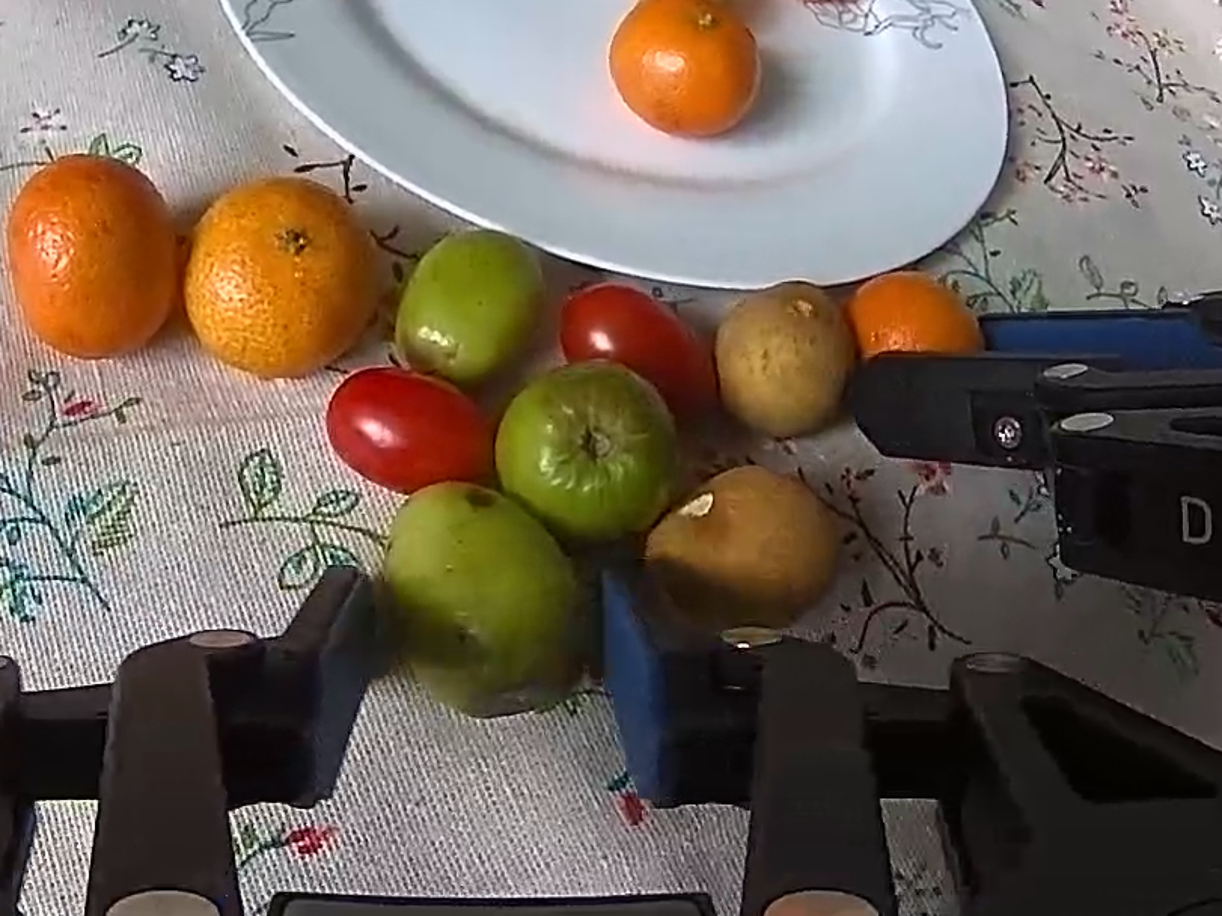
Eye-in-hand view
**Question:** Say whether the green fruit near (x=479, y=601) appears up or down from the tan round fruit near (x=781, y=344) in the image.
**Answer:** Down.

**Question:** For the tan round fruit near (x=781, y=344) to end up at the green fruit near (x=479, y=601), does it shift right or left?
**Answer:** Left.

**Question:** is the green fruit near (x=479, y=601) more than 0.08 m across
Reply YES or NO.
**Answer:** NO.

